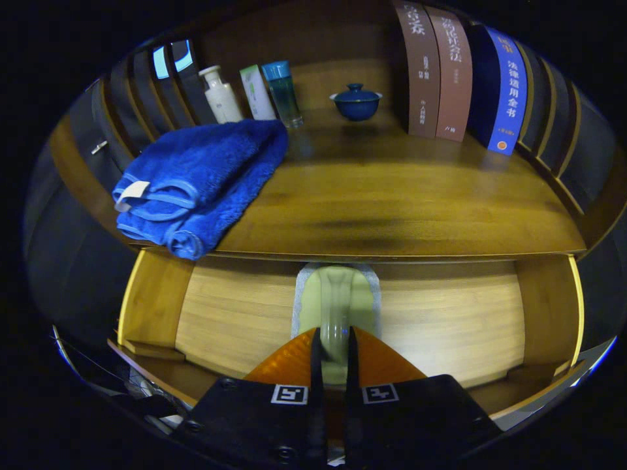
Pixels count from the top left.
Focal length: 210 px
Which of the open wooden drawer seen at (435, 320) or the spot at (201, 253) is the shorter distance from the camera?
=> The spot at (201, 253)
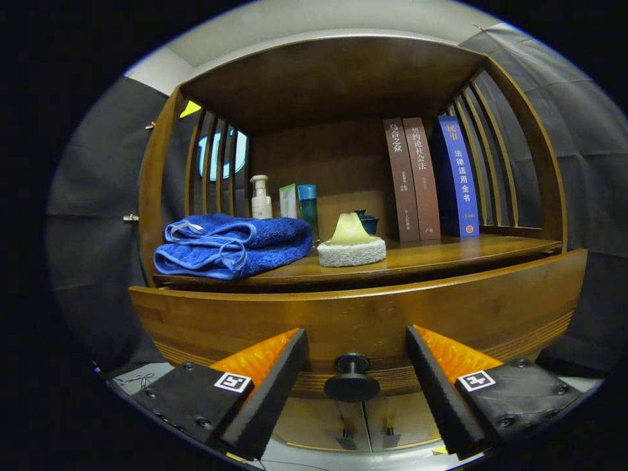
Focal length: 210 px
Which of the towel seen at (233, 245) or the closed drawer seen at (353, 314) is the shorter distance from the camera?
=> The closed drawer
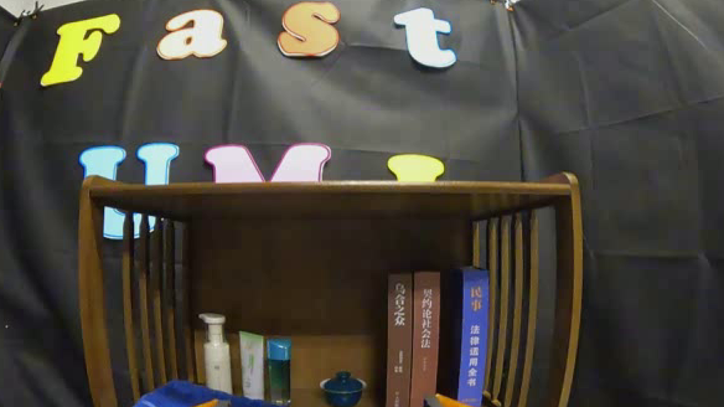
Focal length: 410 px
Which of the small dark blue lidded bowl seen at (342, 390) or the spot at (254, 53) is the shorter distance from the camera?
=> The small dark blue lidded bowl seen at (342, 390)
